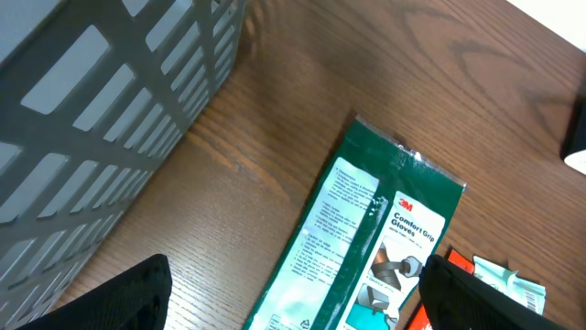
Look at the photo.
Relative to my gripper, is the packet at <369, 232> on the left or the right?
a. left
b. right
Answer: b.
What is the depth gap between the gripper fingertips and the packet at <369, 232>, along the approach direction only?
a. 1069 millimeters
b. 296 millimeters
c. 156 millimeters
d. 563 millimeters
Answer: c.
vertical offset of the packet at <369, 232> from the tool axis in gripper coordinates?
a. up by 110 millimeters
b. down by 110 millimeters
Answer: b.
